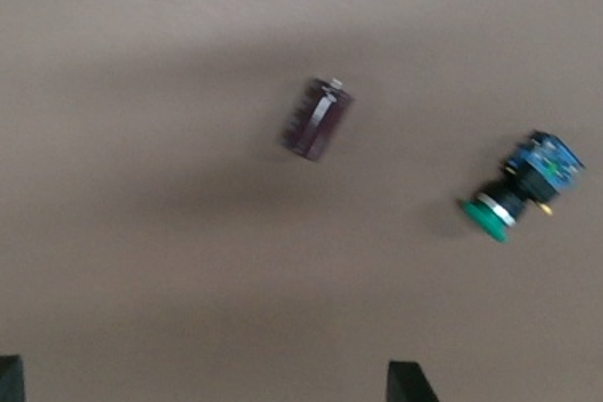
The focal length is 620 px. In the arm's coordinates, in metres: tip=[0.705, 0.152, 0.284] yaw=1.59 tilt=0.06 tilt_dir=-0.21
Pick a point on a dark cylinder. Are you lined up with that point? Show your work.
Dark cylinder: at (315, 118)
Spot straight below the gripper: (237, 160)
Offset right in the picture ≈ 0.054 m
Offset up in the picture ≈ 0.033 m
Picture right, in the arm's axes = (cos(yaw), sin(yaw)) = (cos(1.59), sin(1.59)) = (-0.019, 1.000)
Picture up, in the arm's axes = (-sin(yaw), cos(yaw)) = (-1.000, -0.019)
Move = offset right × picture right + offset up × picture up = 0.054 × (-0.019, 1.000) + 0.033 × (-1.000, -0.019) = (-0.034, 0.053) m
Goal = tip + move = (0.705, 0.152) + (-0.034, 0.053) = (0.671, 0.205) m
Distance to move = √((-0.034)² + 0.053²) = 0.063 m
Lined up (within 0.02 m)? 0.063 ≥ 0.02, so no
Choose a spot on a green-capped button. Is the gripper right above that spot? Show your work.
Green-capped button: at (514, 195)
Spot straight below the gripper: (237, 160)
Offset right in the picture ≈ 0.193 m
Offset up in the picture ≈ -0.022 m
Picture right, in the arm's axes = (cos(yaw), sin(yaw)) = (cos(1.59), sin(1.59)) = (-0.019, 1.000)
Picture up, in the arm's axes = (-sin(yaw), cos(yaw)) = (-1.000, -0.019)
Move = offset right × picture right + offset up × picture up = 0.193 × (-0.019, 1.000) + (-0.022) × (-1.000, -0.019) = (0.018, 0.193) m
Goal = tip + move = (0.705, 0.152) + (0.018, 0.193) = (0.723, 0.345) m
Distance to move = √(0.018² + 0.193²) = 0.194 m
Lined up (within 0.02 m)? 0.194 ≥ 0.02, so no
